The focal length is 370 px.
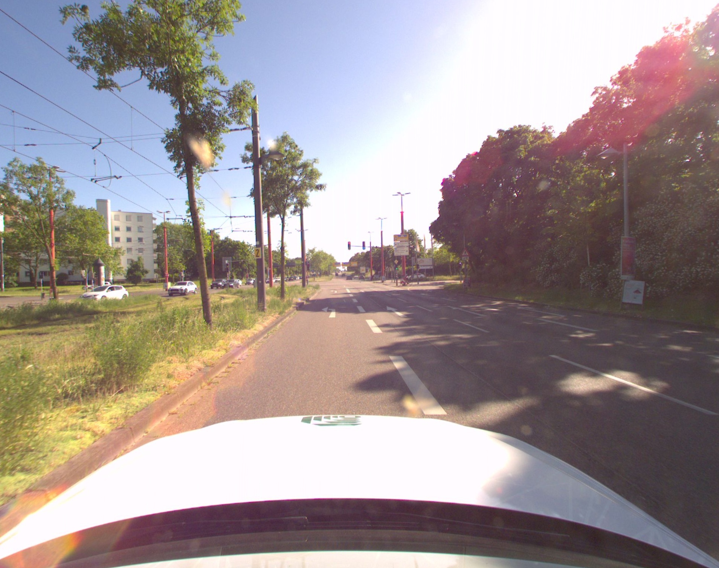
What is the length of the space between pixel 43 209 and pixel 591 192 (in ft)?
103

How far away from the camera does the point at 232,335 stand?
791cm

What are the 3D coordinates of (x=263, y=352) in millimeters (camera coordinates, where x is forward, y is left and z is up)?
(7318, 1999, -1381)

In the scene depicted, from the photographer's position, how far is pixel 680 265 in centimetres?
1667

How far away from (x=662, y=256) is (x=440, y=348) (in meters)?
14.8

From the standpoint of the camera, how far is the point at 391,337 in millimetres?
9350

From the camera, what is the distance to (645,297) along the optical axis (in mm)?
16129

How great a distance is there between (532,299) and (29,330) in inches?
853

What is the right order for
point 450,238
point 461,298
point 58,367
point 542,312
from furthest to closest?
1. point 450,238
2. point 461,298
3. point 542,312
4. point 58,367

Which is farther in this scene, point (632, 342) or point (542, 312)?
point (542, 312)

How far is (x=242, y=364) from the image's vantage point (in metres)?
6.31

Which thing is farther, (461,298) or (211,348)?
(461,298)

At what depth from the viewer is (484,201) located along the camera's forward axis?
29.6 m

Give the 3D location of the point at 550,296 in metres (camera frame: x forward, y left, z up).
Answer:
(21.02, -10.27, -0.68)

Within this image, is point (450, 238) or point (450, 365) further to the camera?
point (450, 238)

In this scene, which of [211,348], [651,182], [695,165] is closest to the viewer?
[211,348]

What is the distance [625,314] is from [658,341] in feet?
17.8

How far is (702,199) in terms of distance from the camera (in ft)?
53.4

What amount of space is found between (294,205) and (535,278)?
760 inches

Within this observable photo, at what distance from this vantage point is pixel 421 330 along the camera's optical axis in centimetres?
1055

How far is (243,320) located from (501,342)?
6.22 m

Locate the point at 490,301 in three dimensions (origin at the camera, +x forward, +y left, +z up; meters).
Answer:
(22.92, -7.72, -1.00)

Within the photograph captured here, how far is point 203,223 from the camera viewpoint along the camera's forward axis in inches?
314
